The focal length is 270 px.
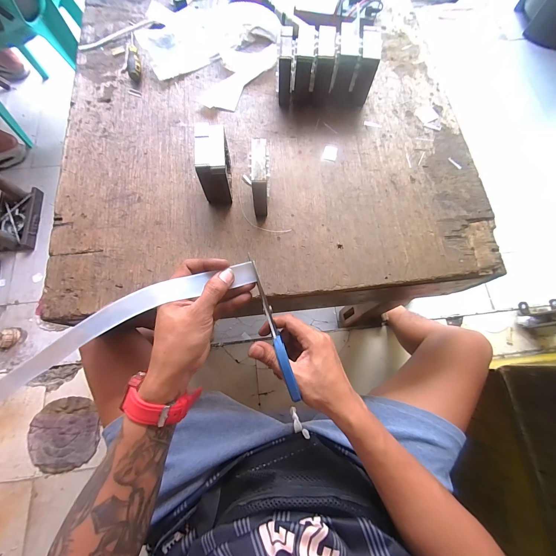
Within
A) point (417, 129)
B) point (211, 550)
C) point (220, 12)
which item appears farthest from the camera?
point (220, 12)

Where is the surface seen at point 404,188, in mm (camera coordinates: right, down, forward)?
(195, -138, 417)

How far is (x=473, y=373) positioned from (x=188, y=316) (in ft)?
1.589

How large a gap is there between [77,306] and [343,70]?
0.513 metres

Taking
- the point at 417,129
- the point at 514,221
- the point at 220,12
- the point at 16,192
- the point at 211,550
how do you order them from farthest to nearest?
the point at 514,221
the point at 16,192
the point at 220,12
the point at 417,129
the point at 211,550

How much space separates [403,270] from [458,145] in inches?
9.97

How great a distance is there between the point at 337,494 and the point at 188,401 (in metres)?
0.216

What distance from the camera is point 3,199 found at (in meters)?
1.085

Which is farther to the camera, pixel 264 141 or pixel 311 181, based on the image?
pixel 311 181

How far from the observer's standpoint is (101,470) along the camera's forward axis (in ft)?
0.886

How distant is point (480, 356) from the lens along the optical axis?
481 millimetres

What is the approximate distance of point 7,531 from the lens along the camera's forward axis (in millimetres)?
690

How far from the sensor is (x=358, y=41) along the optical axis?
402 millimetres

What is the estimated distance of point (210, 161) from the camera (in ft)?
1.102

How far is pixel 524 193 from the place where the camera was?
1556 mm

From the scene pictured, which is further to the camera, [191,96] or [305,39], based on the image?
[191,96]

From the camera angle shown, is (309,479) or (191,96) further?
(191,96)

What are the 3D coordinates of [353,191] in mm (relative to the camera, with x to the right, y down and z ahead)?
(115, -133, 413)

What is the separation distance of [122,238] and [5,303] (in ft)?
3.450

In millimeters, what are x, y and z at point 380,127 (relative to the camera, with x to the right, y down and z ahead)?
(171, -253, 453)

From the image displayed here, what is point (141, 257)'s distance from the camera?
376 millimetres

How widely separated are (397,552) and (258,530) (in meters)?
0.149

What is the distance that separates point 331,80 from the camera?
1.404 ft
